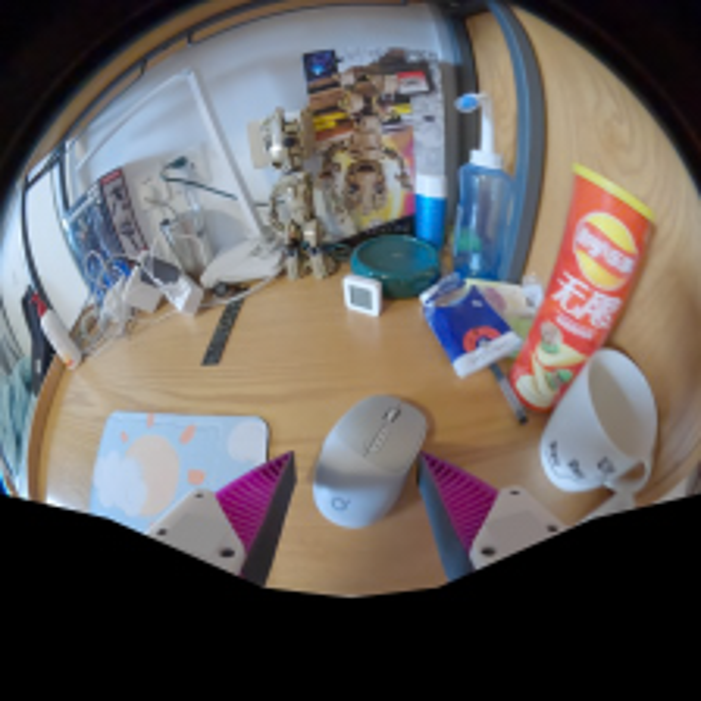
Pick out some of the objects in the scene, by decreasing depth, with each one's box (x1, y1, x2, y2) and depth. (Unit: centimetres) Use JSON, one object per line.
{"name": "white power adapter", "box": [122, 266, 163, 313], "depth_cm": 35.3}
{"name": "white power adapter", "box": [141, 257, 203, 316], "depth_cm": 34.4}
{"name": "teal round container", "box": [350, 235, 441, 297], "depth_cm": 33.0}
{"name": "black ruler", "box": [203, 297, 244, 366], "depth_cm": 30.6}
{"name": "small white digital thermometer", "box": [341, 275, 382, 316], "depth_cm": 30.4}
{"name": "blue tissue pack", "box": [419, 272, 523, 379], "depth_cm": 27.0}
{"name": "gold robot figure", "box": [247, 106, 332, 279], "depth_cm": 25.8}
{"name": "blue pump bottle", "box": [454, 94, 513, 279], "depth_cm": 24.7}
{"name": "light blue mouse pad", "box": [91, 413, 269, 532], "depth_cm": 20.7}
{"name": "gray computer mouse", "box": [313, 394, 426, 529], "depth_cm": 16.3}

